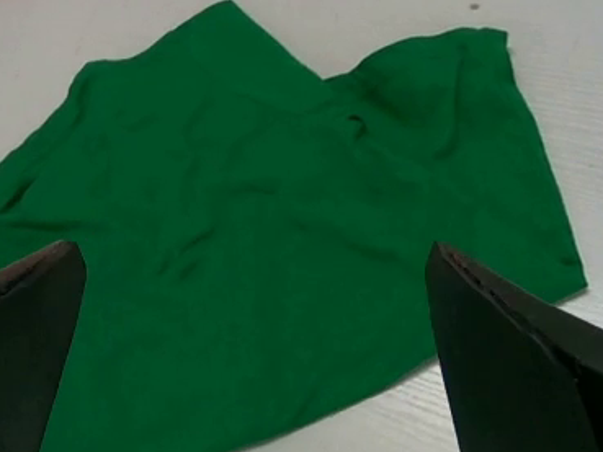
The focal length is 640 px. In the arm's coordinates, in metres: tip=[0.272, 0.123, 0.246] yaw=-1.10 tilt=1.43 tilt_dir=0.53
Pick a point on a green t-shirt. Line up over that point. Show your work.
Green t-shirt: at (254, 204)
Going straight down, the gripper lands at: (417, 428)
Gap right in the image ≈ -0.093 m
Gap up in the image ≈ 0.145 m
Image right, in the arm's axes = (cos(yaw), sin(yaw)) = (cos(-1.10), sin(-1.10)) = (0.454, -0.891)
Image up, in the arm's axes = (-sin(yaw), cos(yaw)) = (0.891, 0.454)
Move = gap right × image right + gap up × image up = -0.093 × (0.454, -0.891) + 0.145 × (0.891, 0.454) = (0.087, 0.149) m
Target = tip + move = (0.272, 0.123) + (0.087, 0.149) = (0.359, 0.272) m
Distance to move = √(0.087² + 0.149²) = 0.173 m
Lined up before the move (within 0.02 m)? 0.173 ≥ 0.02, so no
